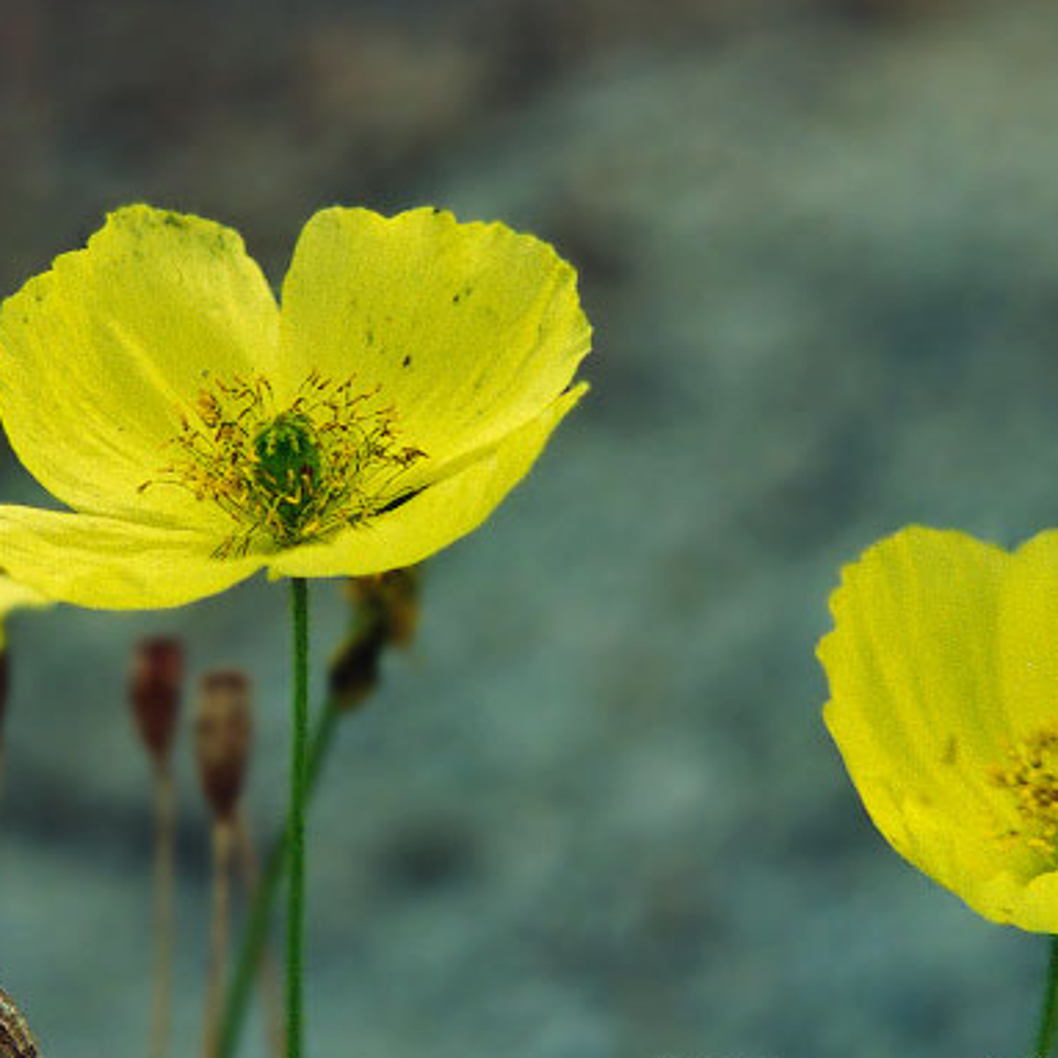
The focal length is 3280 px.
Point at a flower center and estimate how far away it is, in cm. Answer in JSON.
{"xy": [288, 459], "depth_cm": 22.2}
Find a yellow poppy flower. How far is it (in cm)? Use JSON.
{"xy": [274, 399], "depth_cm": 23.1}
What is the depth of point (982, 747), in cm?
21.7
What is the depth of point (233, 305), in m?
0.229
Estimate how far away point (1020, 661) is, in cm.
21.7
